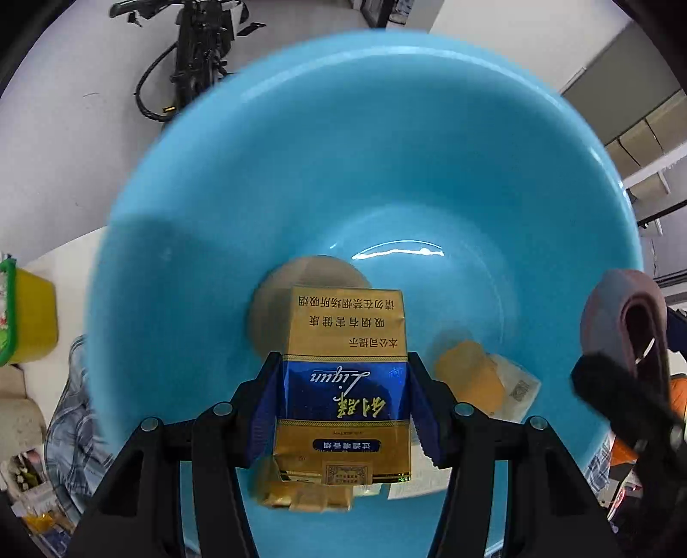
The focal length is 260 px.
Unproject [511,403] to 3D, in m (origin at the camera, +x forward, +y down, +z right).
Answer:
(0.167, 0.091, 0.135)

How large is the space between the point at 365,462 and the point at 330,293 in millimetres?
74

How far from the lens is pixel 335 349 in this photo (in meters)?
0.105

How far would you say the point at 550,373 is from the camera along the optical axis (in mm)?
162

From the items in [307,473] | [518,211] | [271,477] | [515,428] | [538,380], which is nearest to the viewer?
[515,428]

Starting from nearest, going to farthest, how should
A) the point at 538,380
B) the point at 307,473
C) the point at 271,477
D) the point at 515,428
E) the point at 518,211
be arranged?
the point at 515,428 → the point at 307,473 → the point at 271,477 → the point at 518,211 → the point at 538,380

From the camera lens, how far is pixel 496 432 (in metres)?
0.063

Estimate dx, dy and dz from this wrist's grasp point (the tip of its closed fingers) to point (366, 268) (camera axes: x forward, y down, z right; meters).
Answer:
(0.036, -0.049, 0.015)

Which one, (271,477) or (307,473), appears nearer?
(307,473)

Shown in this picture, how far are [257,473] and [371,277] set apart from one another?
0.137 metres

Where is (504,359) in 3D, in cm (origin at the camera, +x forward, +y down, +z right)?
(18.2, 5.7, 13.2)

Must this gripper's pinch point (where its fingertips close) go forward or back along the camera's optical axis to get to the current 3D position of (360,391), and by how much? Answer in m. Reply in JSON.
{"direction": "back", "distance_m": 0.031}

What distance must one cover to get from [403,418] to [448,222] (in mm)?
129

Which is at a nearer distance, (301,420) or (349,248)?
(301,420)

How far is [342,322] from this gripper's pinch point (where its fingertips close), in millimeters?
29

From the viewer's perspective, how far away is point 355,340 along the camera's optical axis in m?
0.108

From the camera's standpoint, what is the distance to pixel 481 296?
18.6 centimetres

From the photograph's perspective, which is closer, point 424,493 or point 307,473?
point 307,473

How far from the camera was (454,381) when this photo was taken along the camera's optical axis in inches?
6.94

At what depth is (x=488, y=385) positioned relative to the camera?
17.0 cm

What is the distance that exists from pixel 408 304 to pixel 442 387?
0.297 ft

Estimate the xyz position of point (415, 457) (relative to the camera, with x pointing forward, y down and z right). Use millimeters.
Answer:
(132, 102, 44)

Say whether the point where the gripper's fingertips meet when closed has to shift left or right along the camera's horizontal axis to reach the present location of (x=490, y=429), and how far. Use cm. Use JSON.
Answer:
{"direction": "right", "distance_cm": 4.4}

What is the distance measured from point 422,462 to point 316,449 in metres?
0.087

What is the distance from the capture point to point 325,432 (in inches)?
3.63

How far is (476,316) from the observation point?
0.188 metres

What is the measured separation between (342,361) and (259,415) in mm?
40
